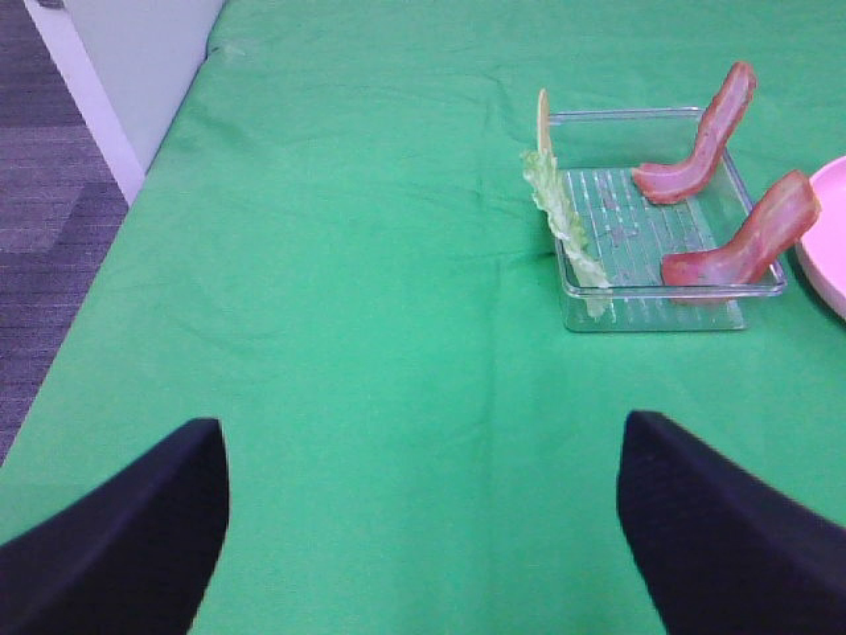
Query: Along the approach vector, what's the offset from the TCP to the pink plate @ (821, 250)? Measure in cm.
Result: 33.1 centimetres
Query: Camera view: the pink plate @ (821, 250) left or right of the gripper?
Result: right
